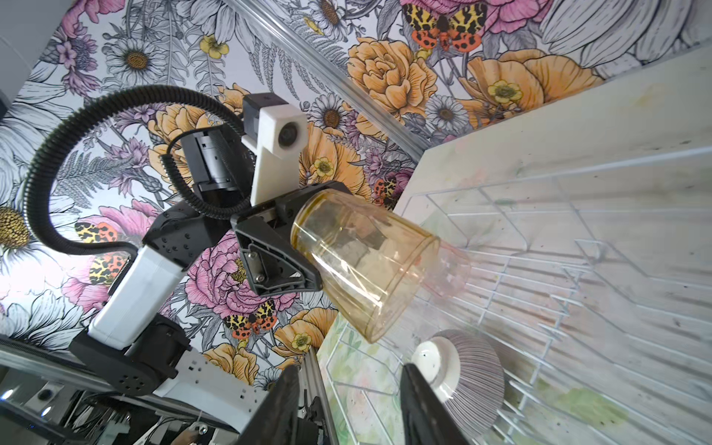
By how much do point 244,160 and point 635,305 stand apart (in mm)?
398

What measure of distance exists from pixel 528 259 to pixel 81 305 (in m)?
1.00

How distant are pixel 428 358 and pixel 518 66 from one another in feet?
1.60

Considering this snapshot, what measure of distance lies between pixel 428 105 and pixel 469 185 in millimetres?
273

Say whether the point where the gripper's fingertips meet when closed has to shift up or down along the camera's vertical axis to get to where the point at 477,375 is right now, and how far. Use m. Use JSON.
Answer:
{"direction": "down", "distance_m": 0.086}

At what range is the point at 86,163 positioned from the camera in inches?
24.63

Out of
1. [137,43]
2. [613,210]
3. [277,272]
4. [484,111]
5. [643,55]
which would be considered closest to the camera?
[277,272]

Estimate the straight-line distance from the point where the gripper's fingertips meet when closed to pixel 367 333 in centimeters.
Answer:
5.8

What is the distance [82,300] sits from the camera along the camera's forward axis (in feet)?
2.14

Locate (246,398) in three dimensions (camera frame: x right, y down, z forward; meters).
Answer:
(-0.183, 0.271, 0.444)

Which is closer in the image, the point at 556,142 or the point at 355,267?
the point at 355,267

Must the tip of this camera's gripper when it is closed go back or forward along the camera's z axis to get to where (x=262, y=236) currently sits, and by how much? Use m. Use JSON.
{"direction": "forward", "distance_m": 0.096}

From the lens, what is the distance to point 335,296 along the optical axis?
16.3cm

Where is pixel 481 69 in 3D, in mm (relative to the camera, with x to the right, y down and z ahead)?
(259, -304, 485)

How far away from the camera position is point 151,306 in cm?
32.8

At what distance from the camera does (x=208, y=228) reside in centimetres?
28.4

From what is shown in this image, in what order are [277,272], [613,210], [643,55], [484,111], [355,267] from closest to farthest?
[355,267]
[277,272]
[613,210]
[643,55]
[484,111]

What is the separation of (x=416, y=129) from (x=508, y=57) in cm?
36.6

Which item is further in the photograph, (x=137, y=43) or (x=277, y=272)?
(x=137, y=43)

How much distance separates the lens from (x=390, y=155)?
848mm

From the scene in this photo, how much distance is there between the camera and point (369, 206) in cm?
17.5

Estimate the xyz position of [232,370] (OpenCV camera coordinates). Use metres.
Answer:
(-0.362, 0.393, 0.777)

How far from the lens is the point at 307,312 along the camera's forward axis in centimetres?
82.4

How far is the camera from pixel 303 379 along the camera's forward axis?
75.8 cm

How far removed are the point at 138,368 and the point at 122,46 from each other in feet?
2.39

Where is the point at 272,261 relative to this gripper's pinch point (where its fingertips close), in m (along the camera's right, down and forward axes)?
(-0.062, -0.031, 0.111)

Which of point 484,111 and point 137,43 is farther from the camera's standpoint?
point 137,43
